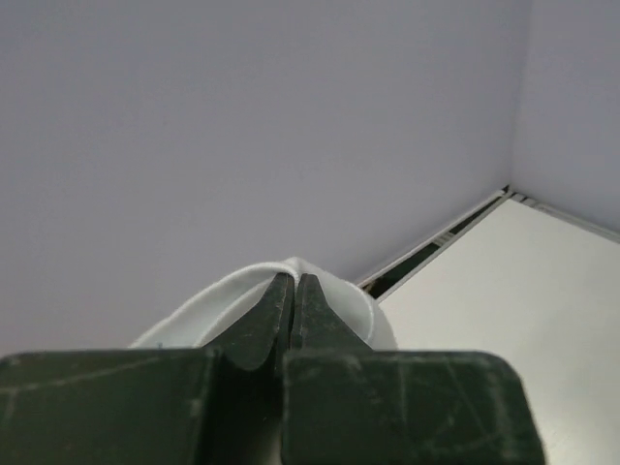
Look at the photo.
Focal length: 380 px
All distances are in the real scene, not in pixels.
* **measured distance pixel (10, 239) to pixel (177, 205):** 18 cm
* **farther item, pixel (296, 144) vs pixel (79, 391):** Pixel (296, 144)
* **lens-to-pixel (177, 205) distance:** 49 cm
